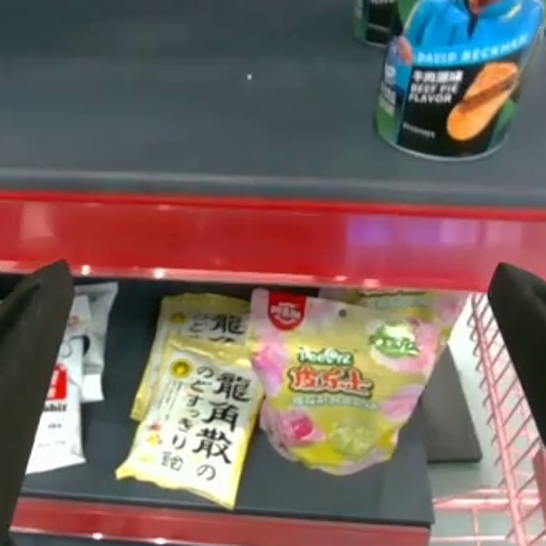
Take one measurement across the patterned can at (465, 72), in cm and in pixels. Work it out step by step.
Actual span ≈ 5.6 cm
Edge pixels: (393, 46), (514, 90)
Span in pixels = √((514 - 393)² + (90 - 46)²) = 129 px
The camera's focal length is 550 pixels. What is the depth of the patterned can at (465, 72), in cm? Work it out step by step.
Distance = focal length × actual span / span in pixels = 550 × 5.6 / 129 = 23.9 cm
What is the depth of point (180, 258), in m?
0.26
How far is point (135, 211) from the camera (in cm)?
25.5
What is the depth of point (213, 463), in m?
0.58
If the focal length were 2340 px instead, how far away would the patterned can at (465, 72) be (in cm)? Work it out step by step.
Distance = focal length × actual span / span in pixels = 2340 × 5.6 / 129 = 101.6 cm
